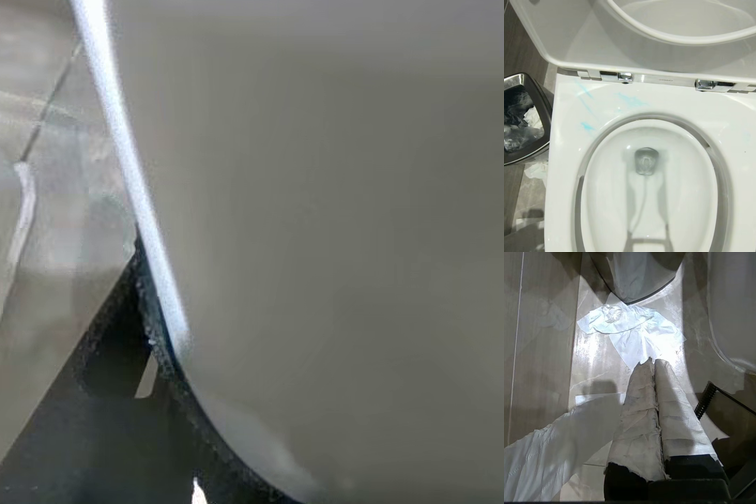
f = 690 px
real distance pixel x=3, y=309 to pixel x=40, y=377 - 4.0 cm
distance camera to pixel x=3, y=309 - 30.4 cm
pixel x=26, y=326 distance from viewpoint - 31.3 cm
pixel x=40, y=377 camera range - 32.4 cm
pixel x=50, y=323 / pixel x=50, y=140 distance - 9.1 cm
distance camera to pixel x=50, y=140 - 34.7 cm
depth to pixel x=50, y=323 - 32.5 cm
